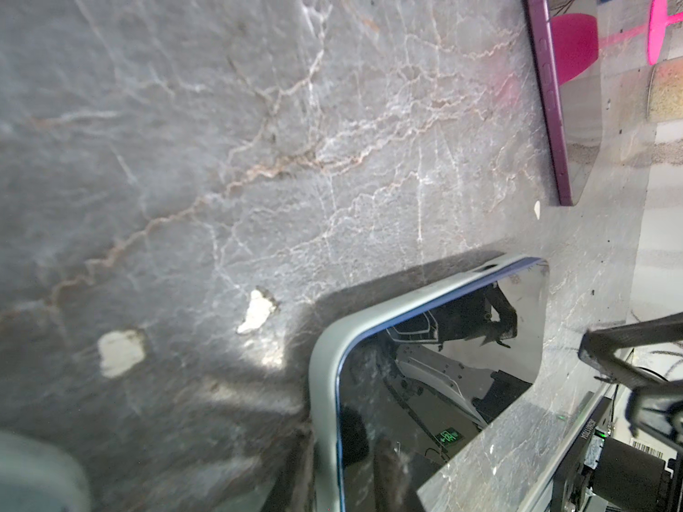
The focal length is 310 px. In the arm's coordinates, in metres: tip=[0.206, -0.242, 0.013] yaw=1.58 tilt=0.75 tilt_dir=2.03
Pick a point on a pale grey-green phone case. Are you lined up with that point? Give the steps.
Pale grey-green phone case: pixel (324, 381)
Going straight down, the gripper lands at: (336, 449)
Error right in the image ≈ -0.006 m
Error up in the image ≈ 0.024 m
Image right, in the arm's axes = (cos(yaw), sin(yaw)) = (cos(1.58), sin(1.58)) = (-0.009, 1.000)
Image up, in the arm's axes = (-sin(yaw), cos(yaw)) = (-1.000, -0.009)
Move = error right × image right + error up × image up = -0.006 × (-0.009, 1.000) + 0.024 × (-1.000, -0.009) = (-0.024, -0.006) m
Target = tip + move = (0.206, -0.242) + (-0.024, -0.006) = (0.182, -0.248) m
Distance to move = √((-0.024)² + (-0.006)²) = 0.025 m
Lined up (within 0.02 m)? 0.025 ≥ 0.02, so no
